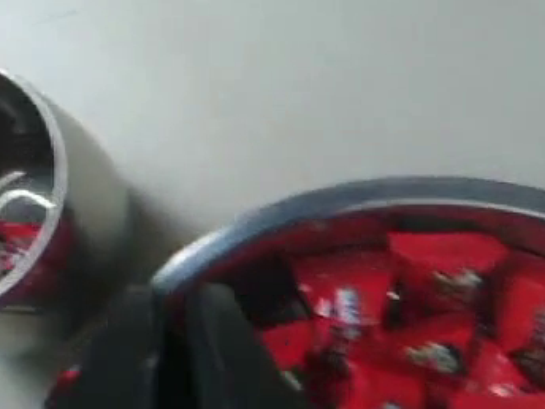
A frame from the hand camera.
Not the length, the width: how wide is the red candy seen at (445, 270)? 1.0 in
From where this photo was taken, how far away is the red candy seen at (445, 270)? 8.2 in
